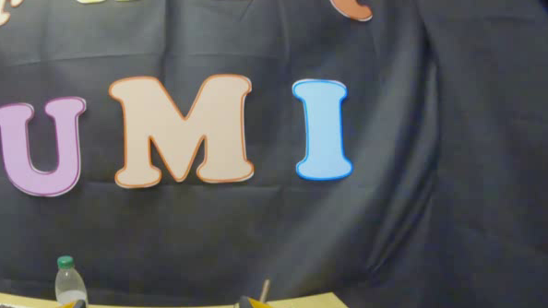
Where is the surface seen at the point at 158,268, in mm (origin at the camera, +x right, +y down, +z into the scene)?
(-289, 346, 694)

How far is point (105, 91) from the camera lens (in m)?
0.636

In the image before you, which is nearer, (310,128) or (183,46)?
(183,46)

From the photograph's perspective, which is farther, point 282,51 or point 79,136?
point 282,51

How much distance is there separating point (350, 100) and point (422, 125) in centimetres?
26.6

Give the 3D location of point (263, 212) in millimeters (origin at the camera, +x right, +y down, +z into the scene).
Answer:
(-24, 168, 758)

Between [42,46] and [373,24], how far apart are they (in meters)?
0.969

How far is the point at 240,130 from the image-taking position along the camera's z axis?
2.396 ft

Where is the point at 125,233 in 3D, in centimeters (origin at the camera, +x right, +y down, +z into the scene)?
(-36.6, 23.0, 66.4)

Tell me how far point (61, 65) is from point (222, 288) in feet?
2.680

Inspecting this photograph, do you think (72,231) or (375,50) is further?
(375,50)

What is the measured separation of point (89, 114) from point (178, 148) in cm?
24.2

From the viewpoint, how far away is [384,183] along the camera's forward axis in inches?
32.22

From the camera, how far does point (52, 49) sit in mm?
589

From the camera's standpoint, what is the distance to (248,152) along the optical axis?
29.19 inches

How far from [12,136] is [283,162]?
0.715 m

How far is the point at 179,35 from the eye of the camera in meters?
0.686

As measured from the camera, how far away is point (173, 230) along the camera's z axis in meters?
0.699

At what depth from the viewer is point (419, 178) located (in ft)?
2.738

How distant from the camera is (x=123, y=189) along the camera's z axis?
2.159 ft

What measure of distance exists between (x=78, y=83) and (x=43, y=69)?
119 mm
